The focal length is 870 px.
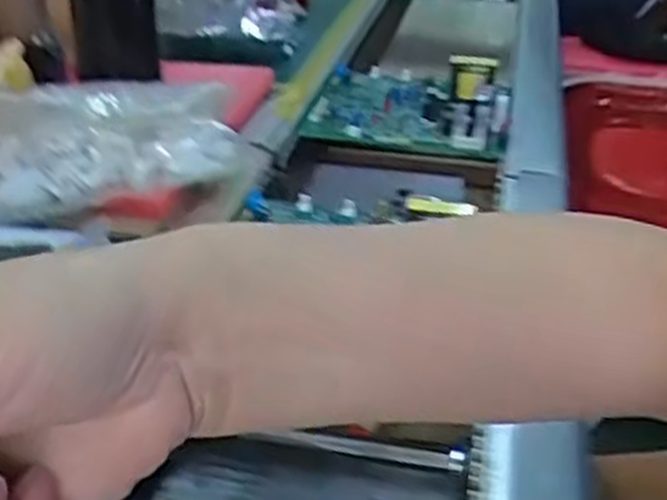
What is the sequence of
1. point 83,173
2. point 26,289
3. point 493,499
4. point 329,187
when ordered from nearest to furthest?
point 26,289 → point 493,499 → point 83,173 → point 329,187

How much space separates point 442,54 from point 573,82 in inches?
22.51

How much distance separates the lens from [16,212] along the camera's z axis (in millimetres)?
583

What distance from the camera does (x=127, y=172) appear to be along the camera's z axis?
608 mm

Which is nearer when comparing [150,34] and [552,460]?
[552,460]

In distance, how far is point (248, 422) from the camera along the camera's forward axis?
0.22 m

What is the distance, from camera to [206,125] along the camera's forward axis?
630 mm

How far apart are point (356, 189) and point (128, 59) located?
0.30 metres

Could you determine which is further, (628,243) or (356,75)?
(356,75)

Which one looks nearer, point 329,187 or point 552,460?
point 552,460

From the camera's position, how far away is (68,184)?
0.59m

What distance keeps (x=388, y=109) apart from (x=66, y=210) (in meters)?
0.41

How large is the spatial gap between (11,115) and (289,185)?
26.4 centimetres

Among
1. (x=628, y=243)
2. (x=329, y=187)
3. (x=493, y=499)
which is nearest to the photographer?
(x=628, y=243)

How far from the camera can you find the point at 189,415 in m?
0.20

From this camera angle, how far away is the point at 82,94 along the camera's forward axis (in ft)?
1.97

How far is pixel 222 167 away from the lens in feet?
2.12

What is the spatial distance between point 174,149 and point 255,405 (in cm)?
42.8

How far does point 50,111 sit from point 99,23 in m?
0.11

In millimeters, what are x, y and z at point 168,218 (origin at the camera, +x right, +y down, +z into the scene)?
(-113, -21, 592)

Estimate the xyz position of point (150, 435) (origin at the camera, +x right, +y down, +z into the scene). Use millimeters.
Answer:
(-42, 43, 198)

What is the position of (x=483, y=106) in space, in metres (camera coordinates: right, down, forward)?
(0.138, -0.132, 0.799)

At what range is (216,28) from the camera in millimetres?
1012
